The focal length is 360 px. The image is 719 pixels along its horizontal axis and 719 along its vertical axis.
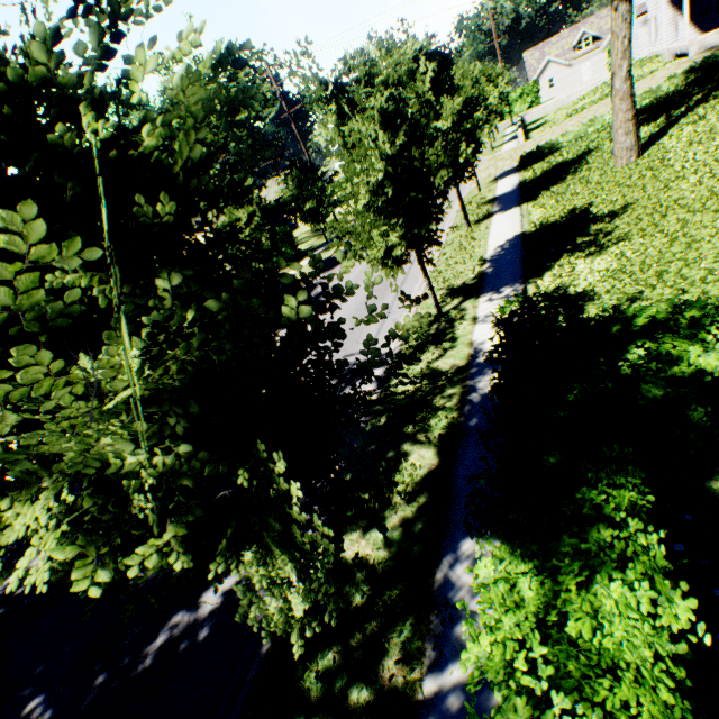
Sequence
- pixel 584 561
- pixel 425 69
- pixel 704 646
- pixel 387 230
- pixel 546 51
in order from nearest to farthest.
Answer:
pixel 584 561
pixel 704 646
pixel 387 230
pixel 425 69
pixel 546 51

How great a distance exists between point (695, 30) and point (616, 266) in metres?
36.7

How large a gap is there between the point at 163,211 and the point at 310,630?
2329 mm

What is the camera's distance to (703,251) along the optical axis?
6934 mm

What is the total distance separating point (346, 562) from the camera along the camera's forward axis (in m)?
4.96

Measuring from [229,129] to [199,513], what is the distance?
7.71 ft

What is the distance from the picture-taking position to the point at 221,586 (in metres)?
5.64

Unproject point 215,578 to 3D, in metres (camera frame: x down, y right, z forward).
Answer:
(1.91, -1.26, 3.14)

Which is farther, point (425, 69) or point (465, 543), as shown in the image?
point (425, 69)

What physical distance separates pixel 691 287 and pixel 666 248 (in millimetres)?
1774

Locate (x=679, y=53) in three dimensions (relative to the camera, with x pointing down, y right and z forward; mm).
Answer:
(-21901, 22866, 25719)

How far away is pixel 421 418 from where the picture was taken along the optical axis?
666cm

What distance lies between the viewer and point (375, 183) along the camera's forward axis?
7367 millimetres

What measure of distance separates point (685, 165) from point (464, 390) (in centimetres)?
1032

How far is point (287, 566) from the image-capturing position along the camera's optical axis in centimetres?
188

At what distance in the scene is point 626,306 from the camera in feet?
22.1

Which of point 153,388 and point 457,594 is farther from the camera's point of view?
point 457,594

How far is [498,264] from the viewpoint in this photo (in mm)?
11258

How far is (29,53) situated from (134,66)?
2.04 feet

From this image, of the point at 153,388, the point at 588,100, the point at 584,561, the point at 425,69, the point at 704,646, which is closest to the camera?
the point at 153,388

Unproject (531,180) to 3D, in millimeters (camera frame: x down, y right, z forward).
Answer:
(-9042, 8702, 18141)

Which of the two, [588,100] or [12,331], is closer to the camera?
[12,331]

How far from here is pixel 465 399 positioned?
671cm
